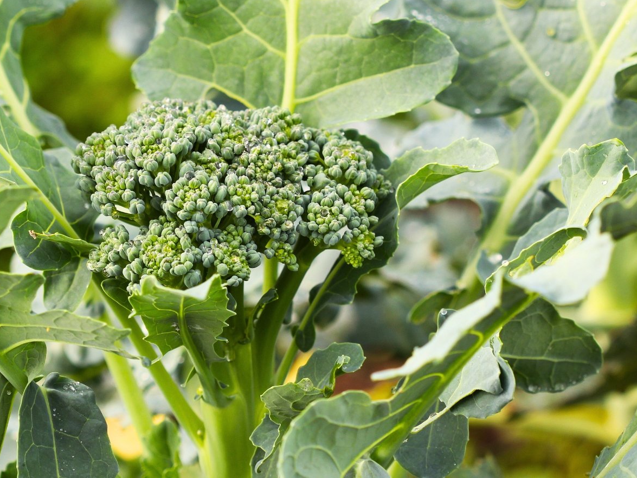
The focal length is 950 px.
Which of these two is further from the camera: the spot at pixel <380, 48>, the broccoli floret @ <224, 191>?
The spot at pixel <380, 48>.

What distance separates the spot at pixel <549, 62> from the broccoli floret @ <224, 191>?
Approx. 7.7 inches.

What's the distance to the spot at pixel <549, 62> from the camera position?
Approx. 16.7 inches.

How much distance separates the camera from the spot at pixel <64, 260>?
Approx. 13.4 inches.

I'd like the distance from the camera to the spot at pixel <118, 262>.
Approx. 12.7 inches.

